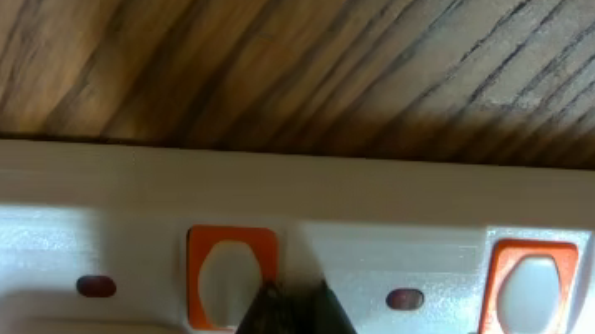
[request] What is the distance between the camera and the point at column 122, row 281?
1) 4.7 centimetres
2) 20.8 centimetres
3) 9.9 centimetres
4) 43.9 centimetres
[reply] 3
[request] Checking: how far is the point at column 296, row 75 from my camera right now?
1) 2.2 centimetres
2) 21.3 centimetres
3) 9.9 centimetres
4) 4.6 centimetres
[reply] 3
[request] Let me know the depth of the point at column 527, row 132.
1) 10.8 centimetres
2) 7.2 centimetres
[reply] 1
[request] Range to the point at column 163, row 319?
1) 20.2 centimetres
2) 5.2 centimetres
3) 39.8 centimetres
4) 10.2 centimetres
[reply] 4
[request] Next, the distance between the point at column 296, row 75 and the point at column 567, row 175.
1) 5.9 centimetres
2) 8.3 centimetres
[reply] 1
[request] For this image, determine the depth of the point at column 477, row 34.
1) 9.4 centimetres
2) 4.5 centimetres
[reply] 1
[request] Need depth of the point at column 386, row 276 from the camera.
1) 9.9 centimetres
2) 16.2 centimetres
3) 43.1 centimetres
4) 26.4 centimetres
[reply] 1
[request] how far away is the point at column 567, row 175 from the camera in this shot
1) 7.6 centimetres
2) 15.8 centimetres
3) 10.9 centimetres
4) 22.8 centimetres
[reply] 3
